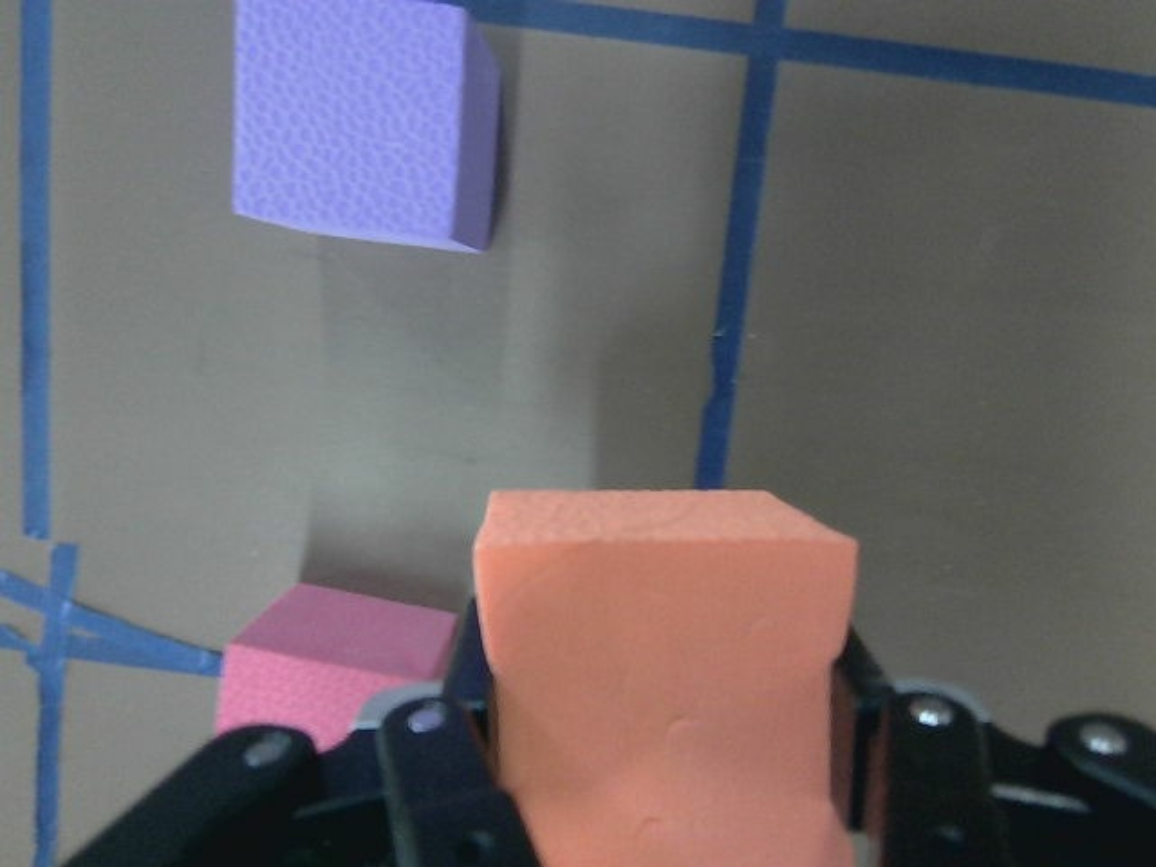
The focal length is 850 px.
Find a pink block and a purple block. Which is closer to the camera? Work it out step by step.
Pink block: pixel (322, 649), depth ≈ 25.5 cm
Purple block: pixel (367, 98), depth ≈ 21.7 cm
Compare the depths: 21.7 < 25.5
Closer to the camera: purple block
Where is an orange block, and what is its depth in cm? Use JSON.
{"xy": [663, 627], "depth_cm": 13.4}
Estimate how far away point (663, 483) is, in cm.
30.0
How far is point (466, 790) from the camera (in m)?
0.091
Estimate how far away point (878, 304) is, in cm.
28.8
